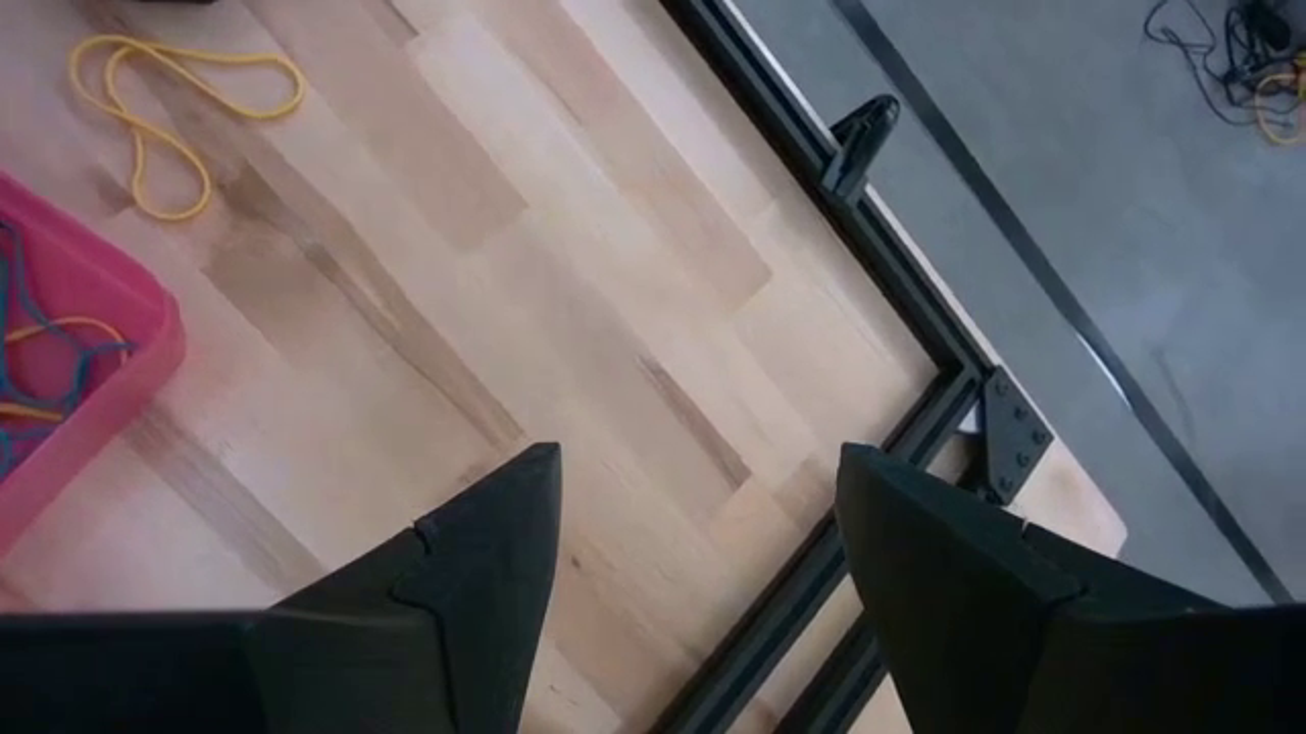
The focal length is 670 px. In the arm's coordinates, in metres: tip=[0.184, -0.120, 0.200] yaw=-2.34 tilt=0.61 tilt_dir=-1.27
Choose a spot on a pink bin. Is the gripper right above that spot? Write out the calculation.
Pink bin: pixel (88, 282)
Where the gripper would land: (524, 478)
Gap right in the picture ≈ -0.176 m
Gap up in the picture ≈ 0.075 m
Picture right, in the arm's axes = (cos(yaw), sin(yaw)) = (cos(-2.34), sin(-2.34)) = (-0.696, -0.718)
Picture up, in the arm's axes = (-sin(yaw), cos(yaw)) = (0.718, -0.696)
Move = gap right * picture right + gap up * picture up = -0.176 * (-0.696, -0.718) + 0.075 * (0.718, -0.696) = (0.176, 0.074) m
Goal = tip + move = (0.184, -0.120) + (0.176, 0.074) = (0.360, -0.046) m
Distance to move = sqrt(0.176^2 + 0.074^2) = 0.191 m
Lined up (within 0.02 m)? 0.191 >= 0.02, so no
